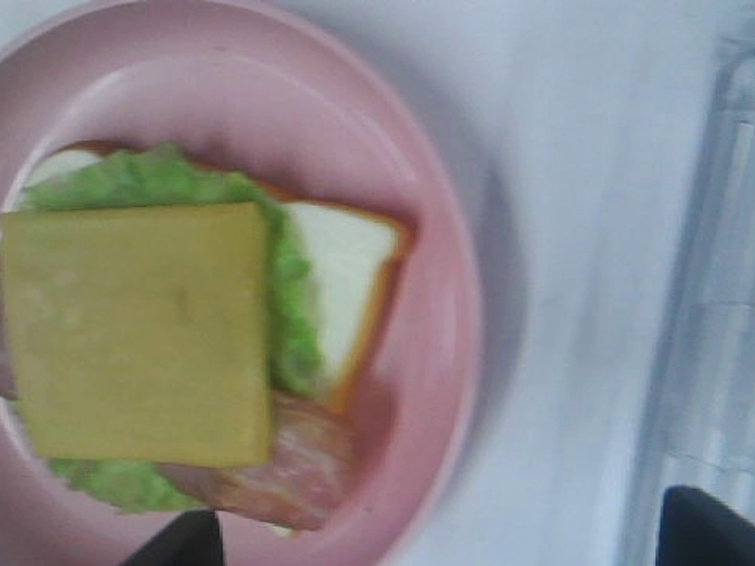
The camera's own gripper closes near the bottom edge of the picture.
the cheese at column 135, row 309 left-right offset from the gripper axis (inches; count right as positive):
-3.4
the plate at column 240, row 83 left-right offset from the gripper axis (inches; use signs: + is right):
-2.2
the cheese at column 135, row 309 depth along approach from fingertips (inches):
5.2
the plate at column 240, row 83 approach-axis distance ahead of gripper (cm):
16.4
